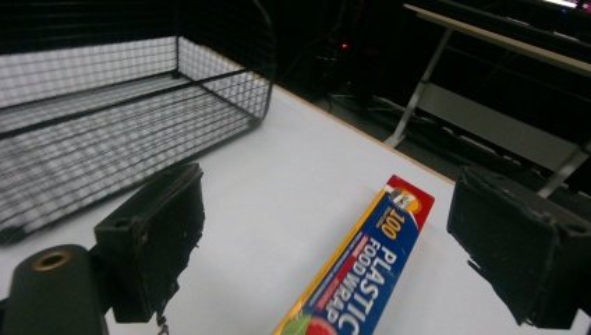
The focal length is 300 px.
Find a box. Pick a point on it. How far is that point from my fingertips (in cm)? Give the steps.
Where the fingertips would meet: at (318, 190), depth ≈ 11.2 cm
Box: at (342, 303), depth ≈ 20.9 cm
Forward = object depth - fingertip depth = 20.9 - 11.2 = 9.7 cm
Right of the fingertips ≈ 2.4 cm
Down from the fingertips ≈ 8.6 cm
Distance = sqrt(forward^2 + right^2 + down^2) = sqrt(9.7^2 + 2.4^2 + 8.6^2) = 13.2 cm
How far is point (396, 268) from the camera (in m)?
0.244
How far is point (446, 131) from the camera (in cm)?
208.5
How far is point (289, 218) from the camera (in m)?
0.330
